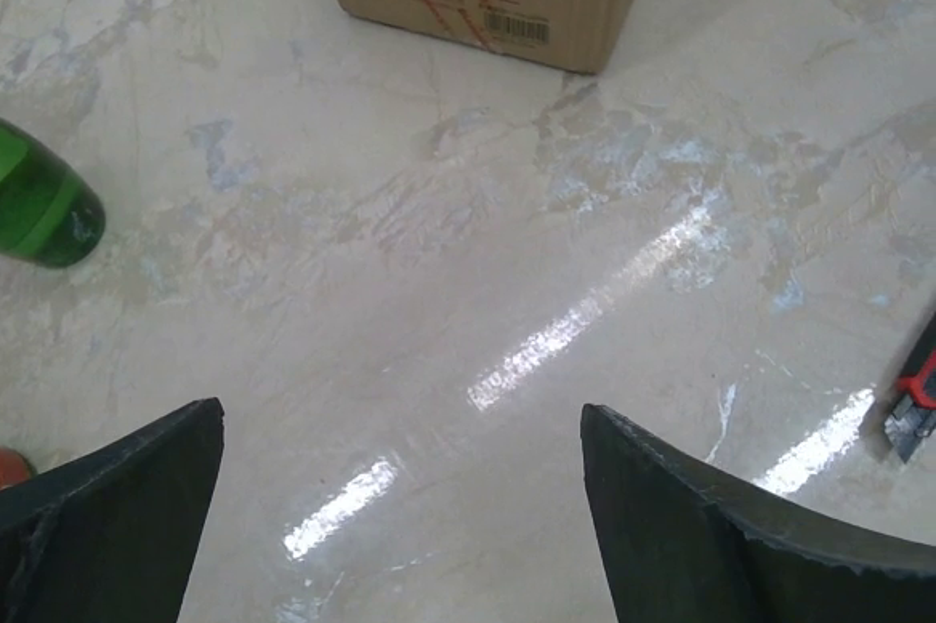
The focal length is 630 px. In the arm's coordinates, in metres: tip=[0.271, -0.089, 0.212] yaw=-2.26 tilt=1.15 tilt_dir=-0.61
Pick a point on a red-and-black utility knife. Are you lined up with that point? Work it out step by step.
Red-and-black utility knife: pixel (912, 420)
Going straight down, the gripper lands at: (471, 467)
Gap right in the image ≈ 0.223 m
Gap up in the image ≈ 0.020 m
Image right, in the arm's axes = (cos(yaw), sin(yaw)) = (cos(-2.26), sin(-2.26)) = (-0.636, -0.772)
Image up, in the arm's axes = (-sin(yaw), cos(yaw)) = (0.772, -0.636)
Move = gap right * image right + gap up * image up = 0.223 * (-0.636, -0.772) + 0.020 * (0.772, -0.636) = (-0.126, -0.185) m
Target = tip + move = (0.271, -0.089) + (-0.126, -0.185) = (0.145, -0.274) m
Distance to move = sqrt((-0.126)^2 + (-0.185)^2) = 0.224 m
Lined up (within 0.02 m)? 0.224 >= 0.02, so no
